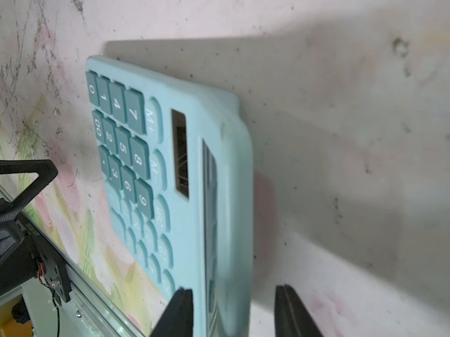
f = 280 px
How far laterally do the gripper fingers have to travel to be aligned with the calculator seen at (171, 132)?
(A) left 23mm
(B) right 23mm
A

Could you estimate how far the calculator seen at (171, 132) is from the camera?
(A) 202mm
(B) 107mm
B

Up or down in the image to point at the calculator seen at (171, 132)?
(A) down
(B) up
B

